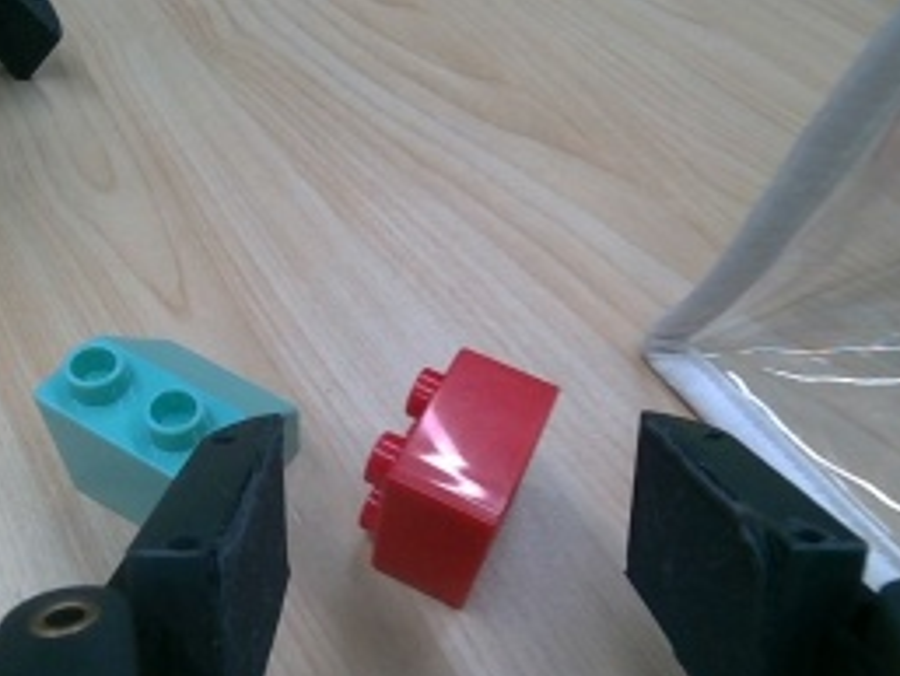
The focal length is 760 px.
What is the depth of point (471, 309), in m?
0.185
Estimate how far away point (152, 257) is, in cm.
18.4
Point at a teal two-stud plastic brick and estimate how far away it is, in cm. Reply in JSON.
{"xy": [134, 397], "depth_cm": 12.4}
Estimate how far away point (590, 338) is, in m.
0.183
